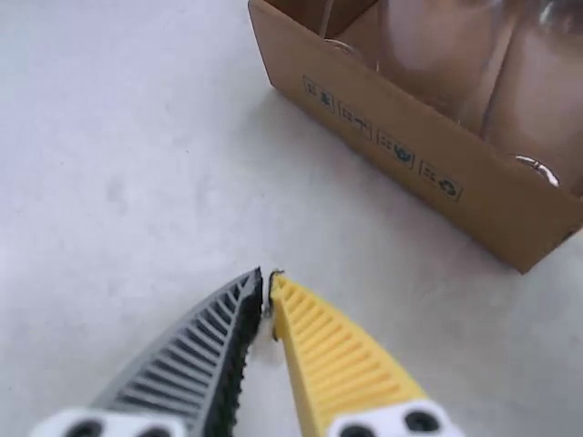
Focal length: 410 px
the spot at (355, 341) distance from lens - 10.2 centimetres
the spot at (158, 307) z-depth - 17.8 centimetres
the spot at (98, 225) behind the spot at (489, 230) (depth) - 4.8 centimetres
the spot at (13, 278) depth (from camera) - 19.7 centimetres
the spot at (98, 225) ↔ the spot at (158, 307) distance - 5.8 centimetres
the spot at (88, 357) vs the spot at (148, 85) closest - the spot at (88, 357)
